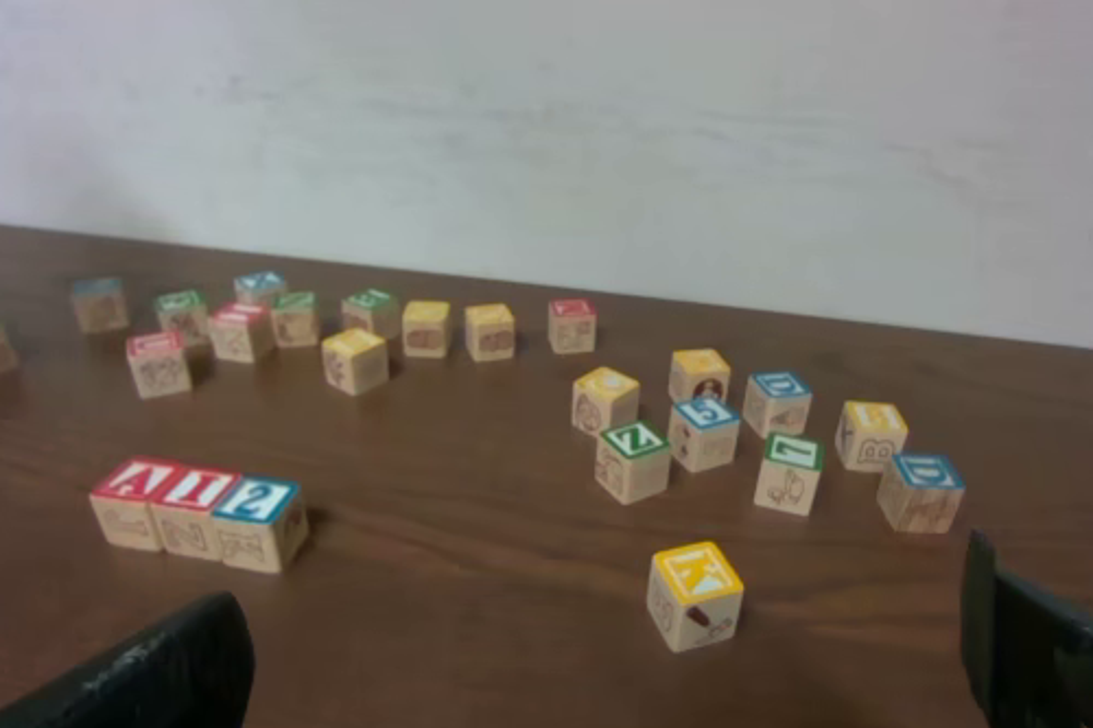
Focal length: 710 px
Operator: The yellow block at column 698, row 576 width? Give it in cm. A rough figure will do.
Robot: 3
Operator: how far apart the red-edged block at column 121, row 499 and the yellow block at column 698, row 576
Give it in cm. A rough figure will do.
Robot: 26
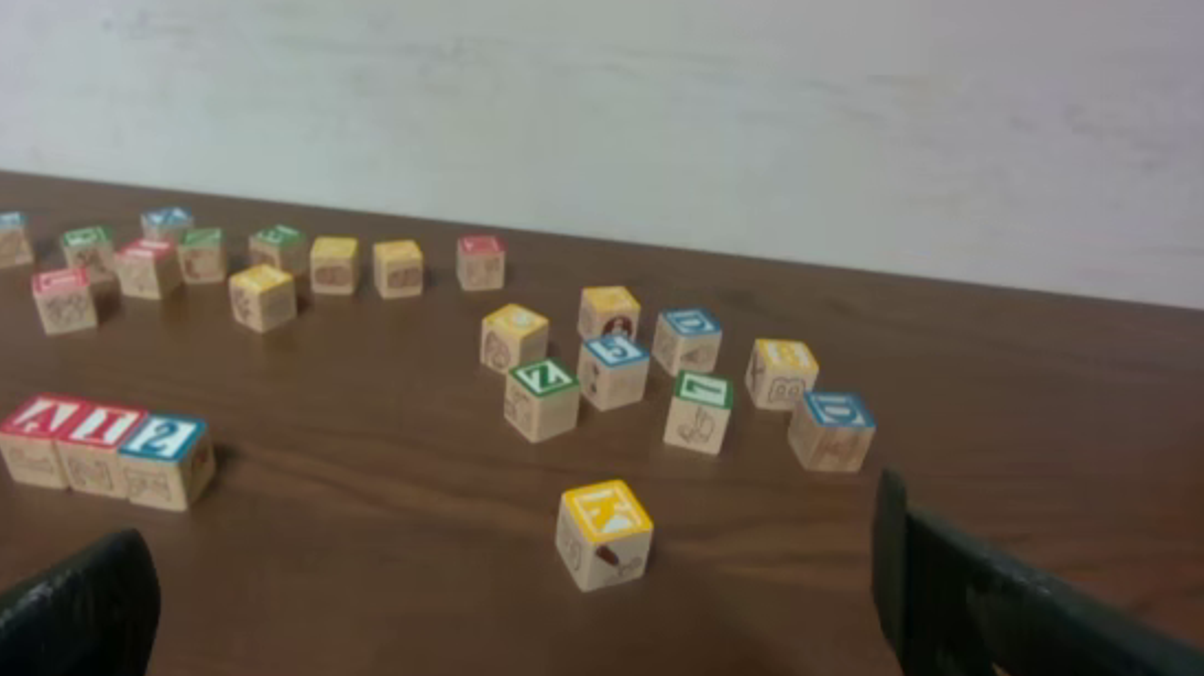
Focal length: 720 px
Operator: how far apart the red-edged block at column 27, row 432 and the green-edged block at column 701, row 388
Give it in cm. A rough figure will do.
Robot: 33
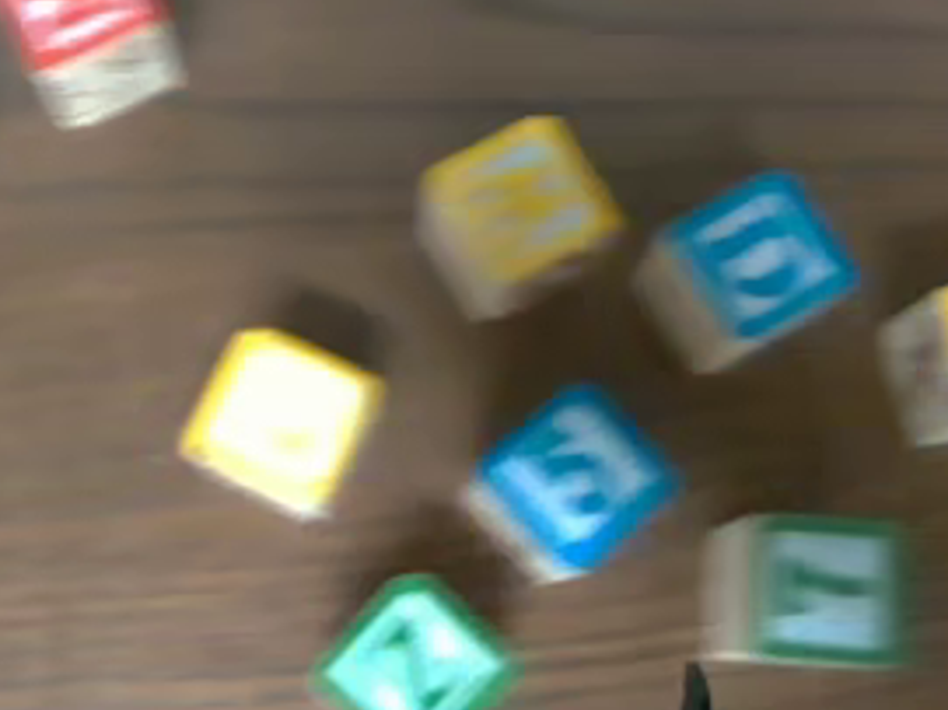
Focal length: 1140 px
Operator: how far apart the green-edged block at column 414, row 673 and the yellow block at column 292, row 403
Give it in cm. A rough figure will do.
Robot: 6
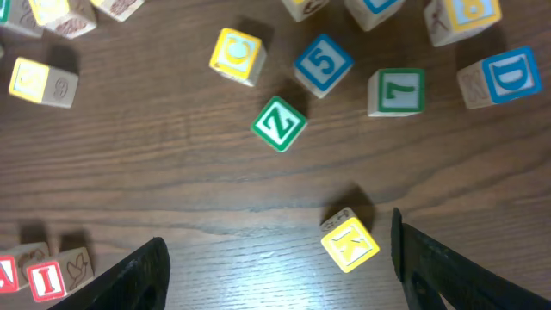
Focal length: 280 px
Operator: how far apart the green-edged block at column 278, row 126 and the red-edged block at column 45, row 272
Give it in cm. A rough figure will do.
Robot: 22
